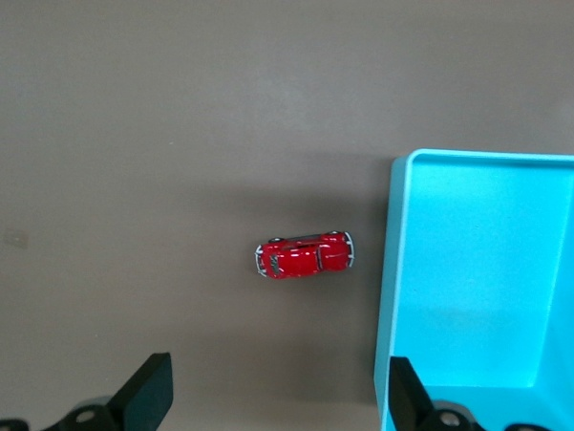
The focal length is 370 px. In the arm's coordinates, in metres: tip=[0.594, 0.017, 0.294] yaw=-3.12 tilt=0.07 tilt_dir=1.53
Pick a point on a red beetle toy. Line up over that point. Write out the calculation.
Red beetle toy: pixel (307, 255)
Where the gripper would land: (297, 238)
Gap right in the image ≈ 0.012 m
Gap up in the image ≈ -0.016 m
Image right, in the arm's axes = (cos(yaw), sin(yaw)) = (cos(-3.12), sin(-3.12)) = (-1.000, -0.022)
Image up, in the arm's axes = (-sin(yaw), cos(yaw)) = (0.022, -1.000)
Move = gap right * image right + gap up * image up = 0.012 * (-1.000, -0.022) + (-0.016) * (0.022, -1.000) = (-0.012, 0.016) m
Goal = tip + move = (0.594, 0.017) + (-0.012, 0.016) = (0.582, 0.033) m
Length of the move = sqrt((-0.012)^2 + 0.016^2) = 0.02000 m
Lined up to begin with (within 0.02 m)? 0.02000 >= 0.02, so no
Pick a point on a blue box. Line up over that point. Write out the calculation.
Blue box: pixel (495, 303)
Where the gripper would land: (297, 238)
Gap right in the image ≈ 0.250 m
Gap up in the image ≈ -0.091 m
Image right, in the arm's axes = (cos(yaw), sin(yaw)) = (cos(-3.12), sin(-3.12)) = (-1.000, -0.022)
Image up, in the arm's axes = (-sin(yaw), cos(yaw)) = (0.022, -1.000)
Move = gap right * image right + gap up * image up = 0.250 * (-1.000, -0.022) + (-0.091) * (0.022, -1.000) = (-0.252, 0.085) m
Goal = tip + move = (0.594, 0.017) + (-0.252, 0.085) = (0.342, 0.102) m
Length of the move = sqrt((-0.252)^2 + 0.085^2) = 0.266 m
Lined up to begin with (within 0.02 m)? 0.266 >= 0.02, so no
